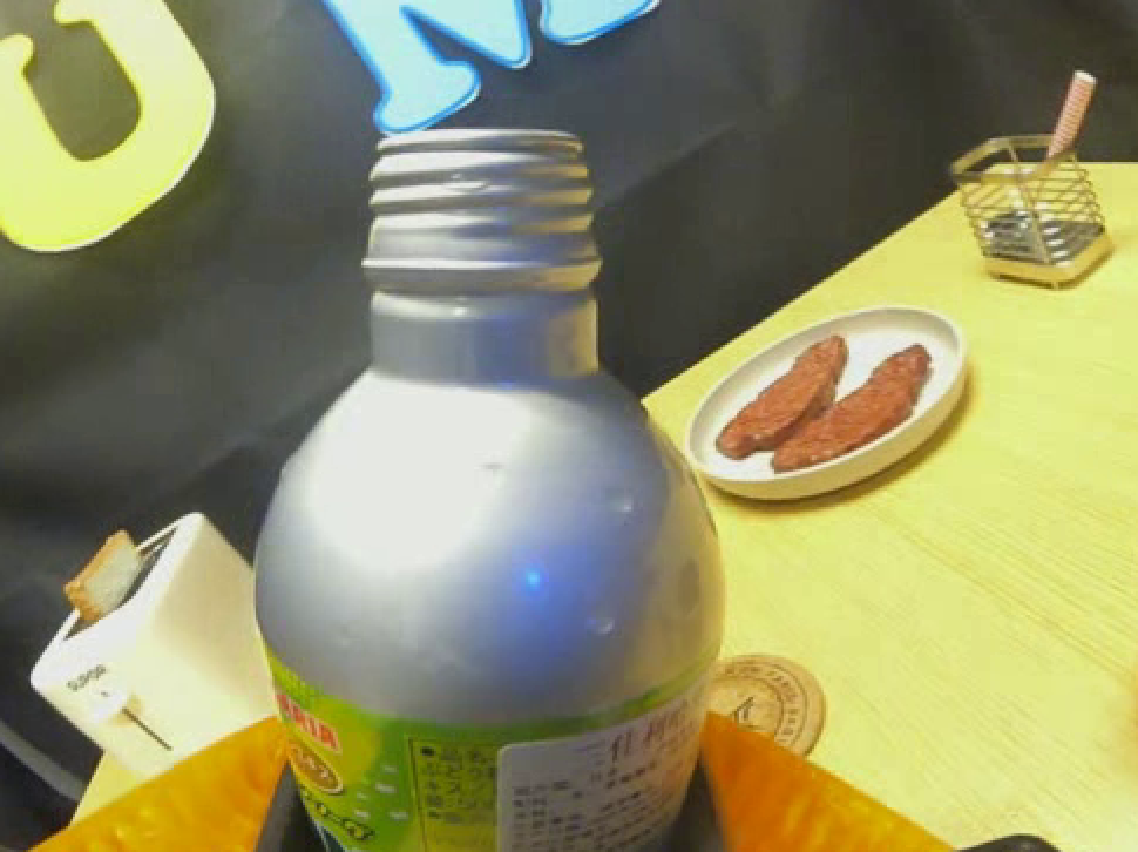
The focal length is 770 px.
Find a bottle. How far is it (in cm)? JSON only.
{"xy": [484, 587], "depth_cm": 7.7}
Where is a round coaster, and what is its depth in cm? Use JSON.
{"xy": [770, 695], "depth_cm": 32.4}
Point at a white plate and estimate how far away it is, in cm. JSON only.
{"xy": [824, 404], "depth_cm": 52.0}
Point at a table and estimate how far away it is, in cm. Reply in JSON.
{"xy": [1082, 637], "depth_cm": 24.7}
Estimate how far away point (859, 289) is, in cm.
67.1
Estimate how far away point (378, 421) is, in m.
0.087
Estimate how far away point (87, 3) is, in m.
0.618
